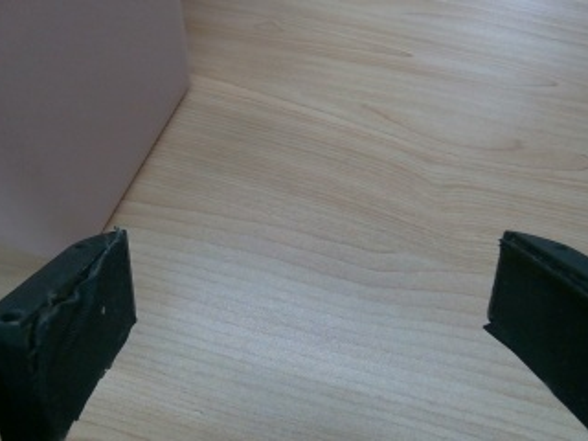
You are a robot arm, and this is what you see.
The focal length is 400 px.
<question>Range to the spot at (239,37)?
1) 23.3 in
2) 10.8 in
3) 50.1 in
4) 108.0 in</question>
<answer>2</answer>
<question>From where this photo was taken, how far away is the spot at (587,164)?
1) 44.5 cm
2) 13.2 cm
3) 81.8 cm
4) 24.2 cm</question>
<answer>4</answer>
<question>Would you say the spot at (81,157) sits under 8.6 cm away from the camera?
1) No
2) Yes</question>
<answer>1</answer>
